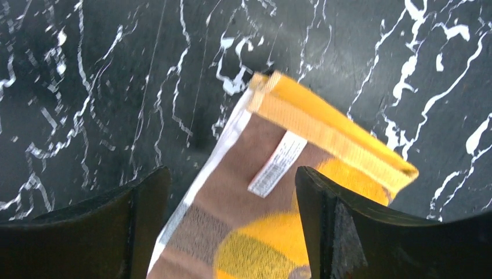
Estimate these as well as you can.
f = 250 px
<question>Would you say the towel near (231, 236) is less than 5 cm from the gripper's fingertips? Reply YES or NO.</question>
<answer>NO</answer>
